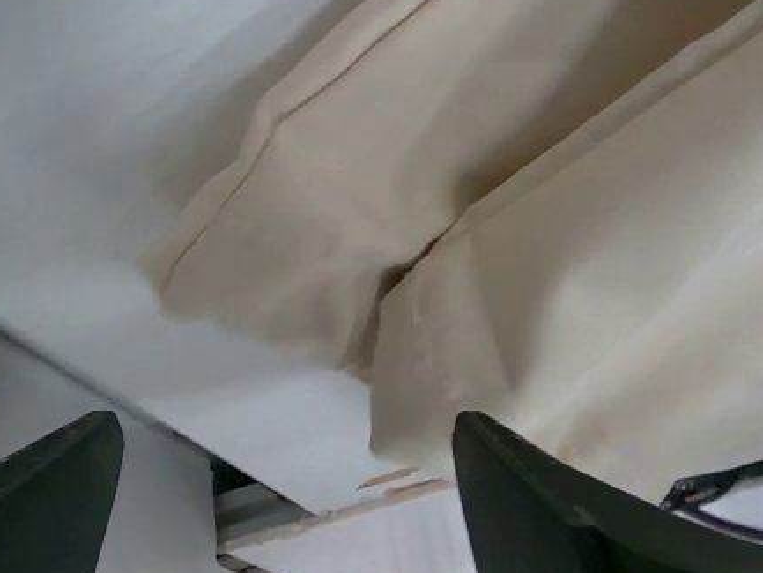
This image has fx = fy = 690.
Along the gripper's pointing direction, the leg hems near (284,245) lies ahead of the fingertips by 38 mm.
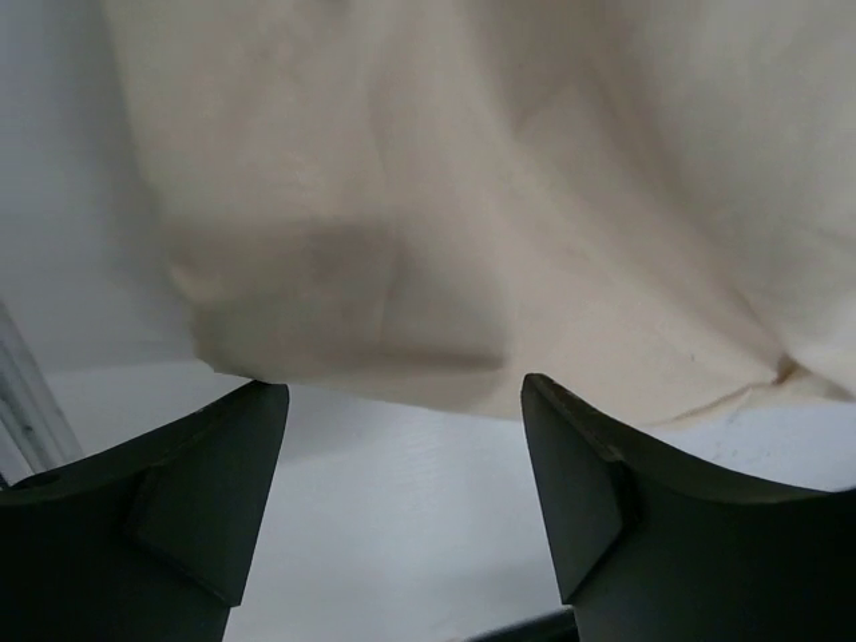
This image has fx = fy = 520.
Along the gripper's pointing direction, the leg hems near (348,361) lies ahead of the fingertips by 14 mm.
